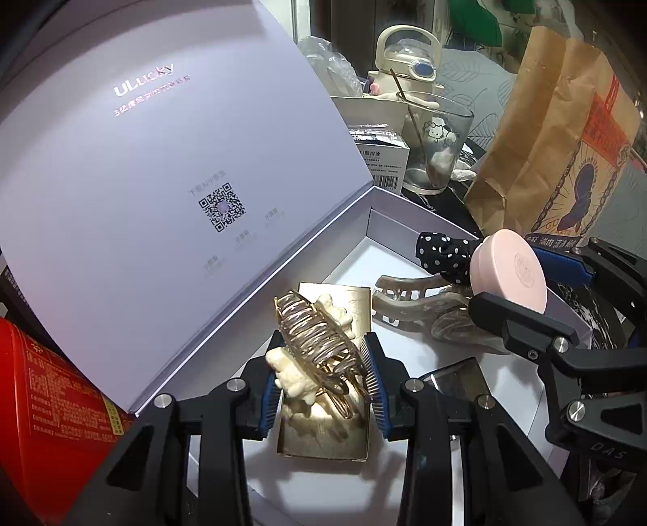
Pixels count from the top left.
Report the depth value at the open white gift box @ 388,227.
Options: 37.3 centimetres | 70.4 centimetres | 19.7 centimetres
19.7 centimetres
farther from camera: the spoon @ 414,121 or point 276,236?
Options: the spoon @ 414,121 | point 276,236
the spoon @ 414,121
What's the depth to the gold card box @ 344,429?
Options: 10.1 centimetres | 21.9 centimetres
10.1 centimetres
As seen in the photo, which lies farther from the camera: the round pink compact @ 510,275 or point 316,132?
Options: the round pink compact @ 510,275 | point 316,132
point 316,132
what depth is the small metal tin @ 457,380 at
Options: 29.4 centimetres | 11.7 centimetres | 46.6 centimetres | 18.6 centimetres
11.7 centimetres
Is it point 217,79 or point 332,130 that's farther from the camera?
Options: point 332,130 | point 217,79
point 332,130
